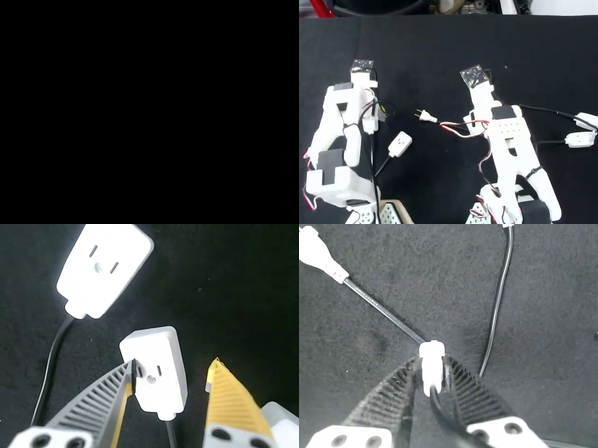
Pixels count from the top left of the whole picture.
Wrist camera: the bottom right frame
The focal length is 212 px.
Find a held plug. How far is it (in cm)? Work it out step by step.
Pixel: (432, 368)
Endpoints: (422, 368), (442, 368)
Size in pixels = 442 - 422 = 20 px
True size ≈ 1.2 cm
Distance = focal length · true size / size in pixels = 212 · 1.2 / 20 = 12.7 cm
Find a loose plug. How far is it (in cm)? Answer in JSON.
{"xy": [317, 252], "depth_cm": 15.0}
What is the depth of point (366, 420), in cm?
8.3
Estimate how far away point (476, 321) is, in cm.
16.6
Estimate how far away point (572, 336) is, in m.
0.17
